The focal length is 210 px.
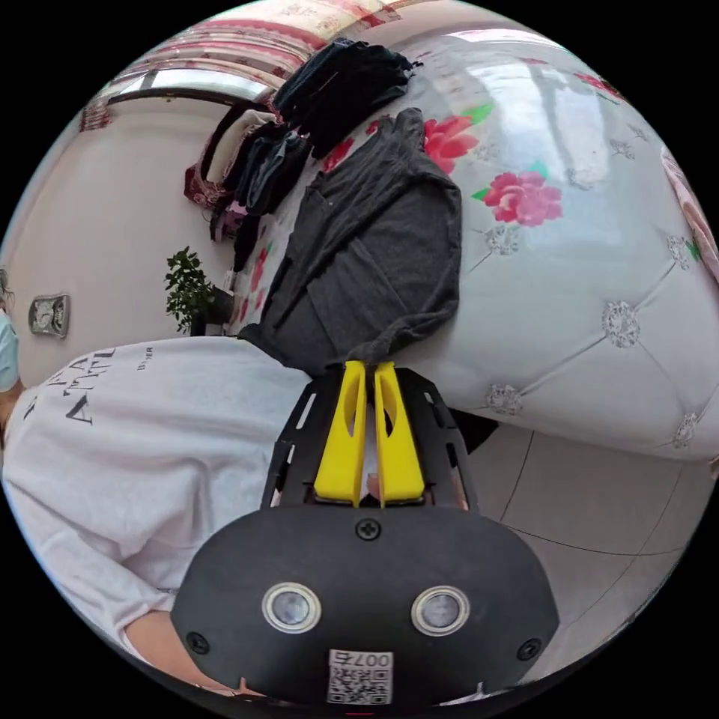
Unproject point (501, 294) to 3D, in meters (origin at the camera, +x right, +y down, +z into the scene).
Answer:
(0.127, -0.064, 0.158)

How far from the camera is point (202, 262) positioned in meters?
1.288

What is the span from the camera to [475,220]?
174mm

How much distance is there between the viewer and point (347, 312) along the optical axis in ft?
0.993

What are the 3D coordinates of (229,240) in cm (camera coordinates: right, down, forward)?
(-109.1, -104.3, 136.5)

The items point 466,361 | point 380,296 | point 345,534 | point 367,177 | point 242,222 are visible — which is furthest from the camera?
point 242,222

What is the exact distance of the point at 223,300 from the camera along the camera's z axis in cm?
105.4

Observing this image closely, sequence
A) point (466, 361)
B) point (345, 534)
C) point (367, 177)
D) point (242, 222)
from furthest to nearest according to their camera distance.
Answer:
1. point (242, 222)
2. point (367, 177)
3. point (466, 361)
4. point (345, 534)

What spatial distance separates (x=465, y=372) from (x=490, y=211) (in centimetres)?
17.5

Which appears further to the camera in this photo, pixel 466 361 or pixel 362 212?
pixel 362 212

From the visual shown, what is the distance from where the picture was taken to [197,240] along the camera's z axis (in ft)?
3.938

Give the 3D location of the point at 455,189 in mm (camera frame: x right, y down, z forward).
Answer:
(113, -209, 181)

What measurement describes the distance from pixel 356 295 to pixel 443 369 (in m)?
0.163

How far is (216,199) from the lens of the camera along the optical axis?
1013 millimetres

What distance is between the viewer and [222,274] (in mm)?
1424

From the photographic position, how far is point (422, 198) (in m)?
0.223

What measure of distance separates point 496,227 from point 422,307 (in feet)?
0.389

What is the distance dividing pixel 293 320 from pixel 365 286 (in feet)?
0.766

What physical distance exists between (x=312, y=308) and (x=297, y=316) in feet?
0.209

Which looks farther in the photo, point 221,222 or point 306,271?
point 221,222

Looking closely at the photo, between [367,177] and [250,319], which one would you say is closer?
[367,177]

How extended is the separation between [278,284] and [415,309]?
48.3cm

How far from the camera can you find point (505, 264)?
0.154 m
